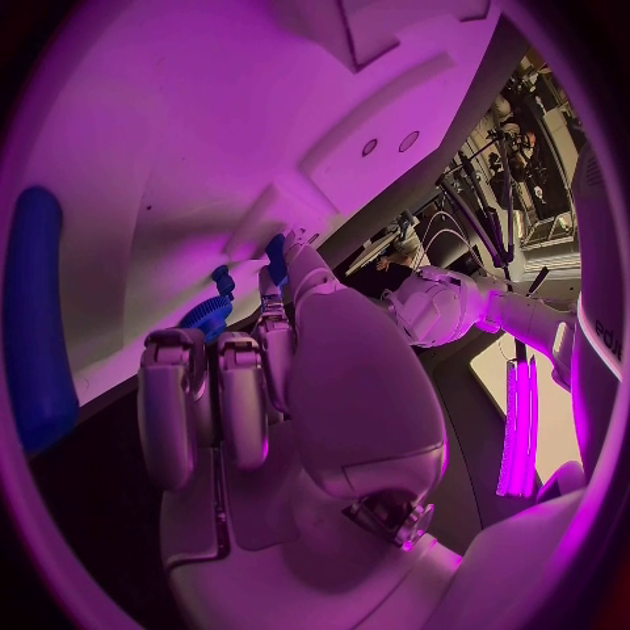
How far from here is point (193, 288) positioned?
0.115 m

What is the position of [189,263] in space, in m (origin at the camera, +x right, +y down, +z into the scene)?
(-0.072, -0.025, 0.090)

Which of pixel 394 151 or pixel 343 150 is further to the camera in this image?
pixel 394 151

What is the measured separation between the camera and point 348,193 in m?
0.138

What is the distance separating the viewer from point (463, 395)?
142.2 cm

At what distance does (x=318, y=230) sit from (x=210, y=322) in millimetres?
128

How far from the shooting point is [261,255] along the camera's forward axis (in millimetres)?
135

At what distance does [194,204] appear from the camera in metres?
0.061

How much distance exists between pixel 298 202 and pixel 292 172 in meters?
0.022

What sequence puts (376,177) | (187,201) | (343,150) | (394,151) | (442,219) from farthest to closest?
(442,219)
(376,177)
(394,151)
(343,150)
(187,201)

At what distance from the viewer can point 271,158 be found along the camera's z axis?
0.069 metres

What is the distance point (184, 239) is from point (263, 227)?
4.8 centimetres

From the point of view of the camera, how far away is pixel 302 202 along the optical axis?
11.3 cm

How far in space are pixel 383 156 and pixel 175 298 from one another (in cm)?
17.9

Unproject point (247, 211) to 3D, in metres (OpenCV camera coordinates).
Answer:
(-0.036, -0.047, 0.092)

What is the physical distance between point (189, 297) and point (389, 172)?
20.4 cm

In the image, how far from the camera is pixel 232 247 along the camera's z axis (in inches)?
4.12

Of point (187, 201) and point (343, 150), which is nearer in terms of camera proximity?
point (187, 201)

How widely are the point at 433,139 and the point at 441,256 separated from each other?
4.312 feet

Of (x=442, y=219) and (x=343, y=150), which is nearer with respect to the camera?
(x=343, y=150)

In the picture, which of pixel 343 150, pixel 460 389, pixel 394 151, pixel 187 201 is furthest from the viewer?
pixel 460 389

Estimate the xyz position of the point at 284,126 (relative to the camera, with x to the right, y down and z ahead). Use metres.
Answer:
(-0.011, -0.063, 0.058)

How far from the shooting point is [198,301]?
0.453ft
